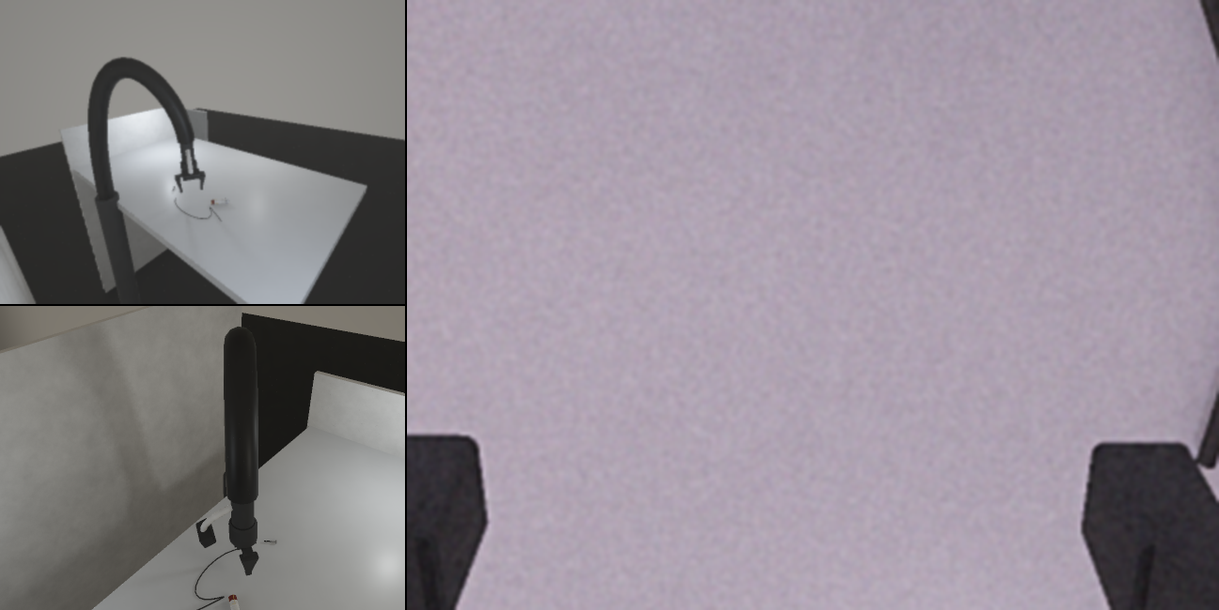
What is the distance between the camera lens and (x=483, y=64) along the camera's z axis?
0.143 m

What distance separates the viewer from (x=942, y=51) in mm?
142

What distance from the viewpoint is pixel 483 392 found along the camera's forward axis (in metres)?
0.169

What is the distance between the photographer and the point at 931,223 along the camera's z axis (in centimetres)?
15.4

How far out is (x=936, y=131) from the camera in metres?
0.147

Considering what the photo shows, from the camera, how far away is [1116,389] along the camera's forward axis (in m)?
0.167

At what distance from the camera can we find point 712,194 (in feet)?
0.500

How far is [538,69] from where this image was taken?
0.144 metres
